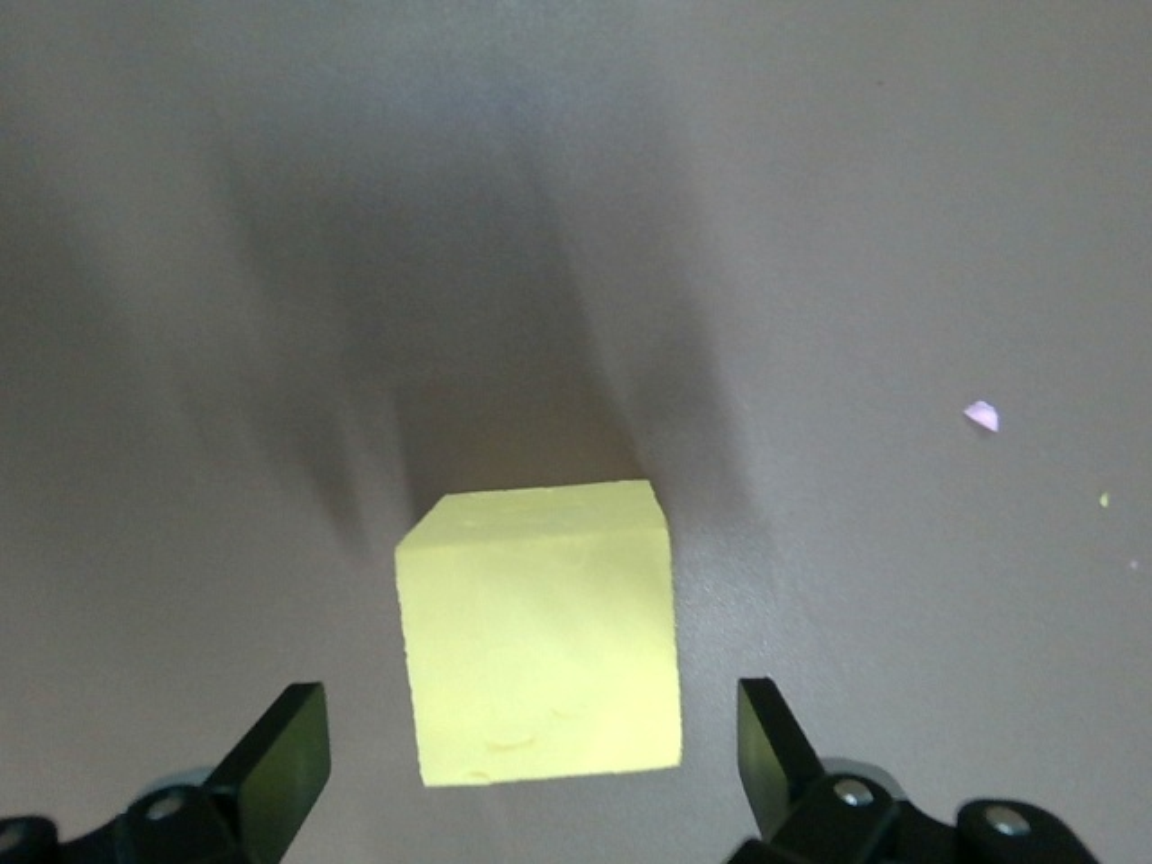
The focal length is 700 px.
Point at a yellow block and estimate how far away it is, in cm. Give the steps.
Location: (533, 589)
Opposite edges: (405, 644), (674, 622)
Size in the image = √((674 − 405)² + (644 − 622)²) = 270 px
Real size ≈ 6.1 cm
Depth = focal length × real size ÷ size in the image = 700 × 6.1 ÷ 270 = 15.8 cm
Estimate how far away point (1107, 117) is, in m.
0.195
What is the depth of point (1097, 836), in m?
0.223
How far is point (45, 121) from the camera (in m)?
0.200
